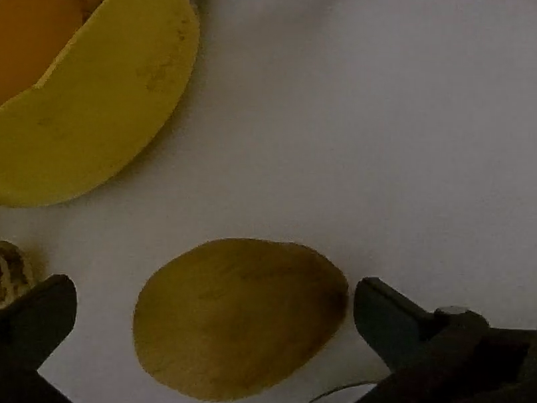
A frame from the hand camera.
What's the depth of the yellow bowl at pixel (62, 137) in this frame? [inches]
7.7 in
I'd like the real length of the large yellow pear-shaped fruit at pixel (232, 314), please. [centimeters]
7.1 cm
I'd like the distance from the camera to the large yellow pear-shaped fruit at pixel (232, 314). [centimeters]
14.1 cm
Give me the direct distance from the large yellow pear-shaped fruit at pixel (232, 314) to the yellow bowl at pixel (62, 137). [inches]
4.1 in
